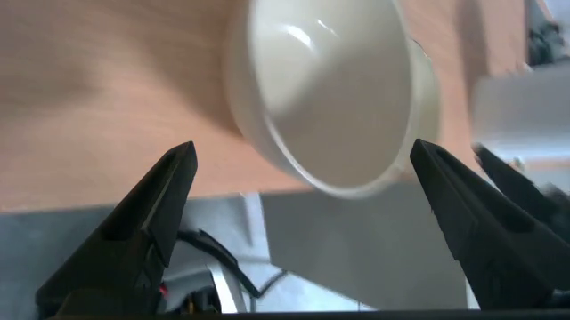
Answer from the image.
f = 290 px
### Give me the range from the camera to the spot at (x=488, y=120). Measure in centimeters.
Approximately 50.4 cm.

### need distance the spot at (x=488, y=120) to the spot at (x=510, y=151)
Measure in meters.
Straight line: 0.065 m.

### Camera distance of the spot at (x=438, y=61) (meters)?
The depth is 0.369 m.

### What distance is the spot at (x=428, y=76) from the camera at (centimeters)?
Around 31.7 cm.

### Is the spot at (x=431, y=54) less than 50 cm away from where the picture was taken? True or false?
true

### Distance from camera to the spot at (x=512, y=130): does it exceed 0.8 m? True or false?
false

